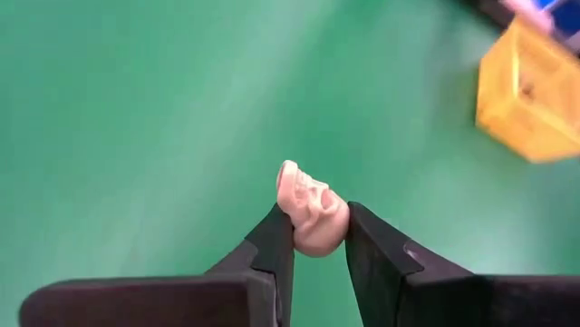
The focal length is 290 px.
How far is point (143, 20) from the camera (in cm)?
22.0
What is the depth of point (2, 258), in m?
0.13
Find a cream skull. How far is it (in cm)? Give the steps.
Pixel: (314, 208)
Edges: (277, 192), (343, 238)
Size in pixels = √((343 - 277)² + (238 - 192)²) = 80 px
Actual size ≈ 2.6 cm
Depth = focal length × actual size / size in pixels = 290 × 2.6 / 80 = 9.4 cm
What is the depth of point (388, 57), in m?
0.33
